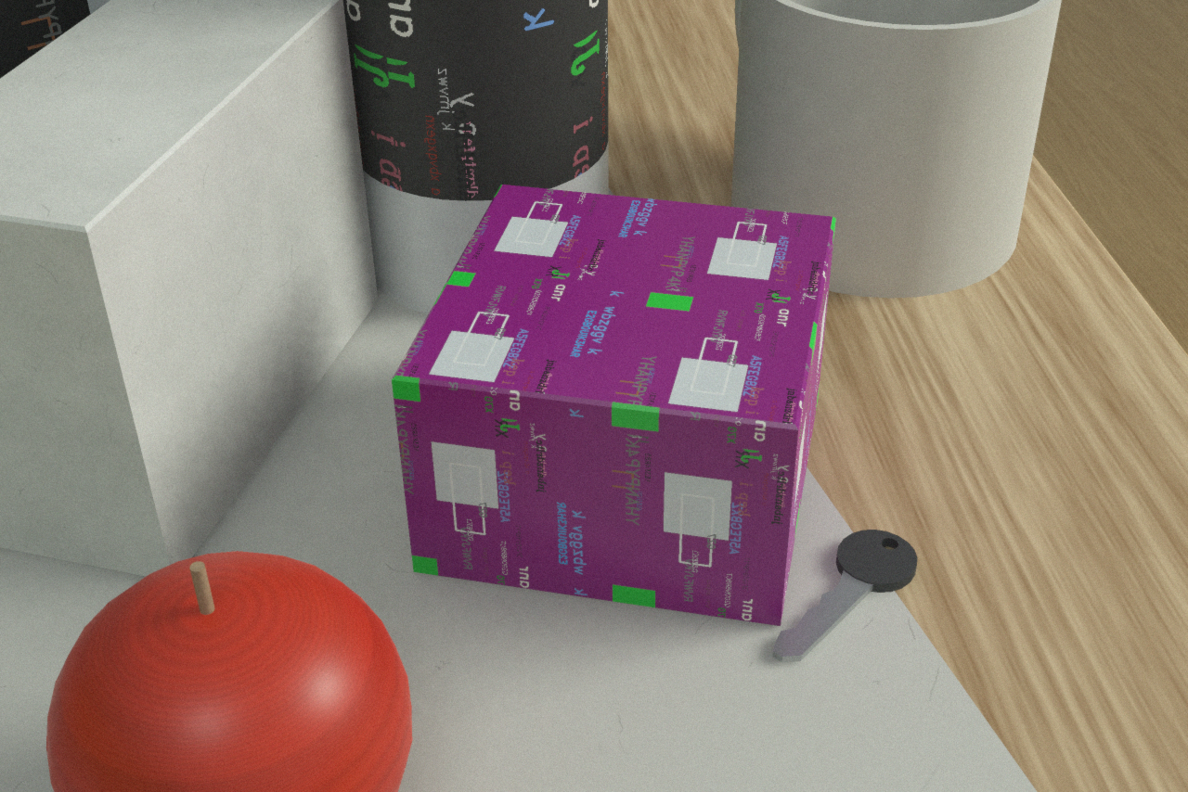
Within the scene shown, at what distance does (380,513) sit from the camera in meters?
0.365

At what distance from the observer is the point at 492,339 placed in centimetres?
32.3

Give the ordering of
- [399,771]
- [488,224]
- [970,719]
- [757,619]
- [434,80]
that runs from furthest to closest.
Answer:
[434,80], [488,224], [757,619], [970,719], [399,771]

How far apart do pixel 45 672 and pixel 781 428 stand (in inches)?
6.66

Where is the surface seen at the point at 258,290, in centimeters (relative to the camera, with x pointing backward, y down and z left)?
(-36.4, -2.6, 8.3)

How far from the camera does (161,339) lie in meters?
0.322

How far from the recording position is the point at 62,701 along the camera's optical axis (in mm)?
253

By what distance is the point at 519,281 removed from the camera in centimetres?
34.2

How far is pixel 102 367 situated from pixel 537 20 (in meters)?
0.148

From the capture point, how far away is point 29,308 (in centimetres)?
30.5

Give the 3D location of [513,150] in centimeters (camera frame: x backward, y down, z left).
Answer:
(-40.2, -6.7, 2.2)

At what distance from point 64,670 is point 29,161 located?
0.373 feet

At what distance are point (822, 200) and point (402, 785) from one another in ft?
0.709

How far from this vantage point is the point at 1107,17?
9.073ft

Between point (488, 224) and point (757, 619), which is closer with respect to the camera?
point (757, 619)

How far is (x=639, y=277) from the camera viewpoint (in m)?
0.343

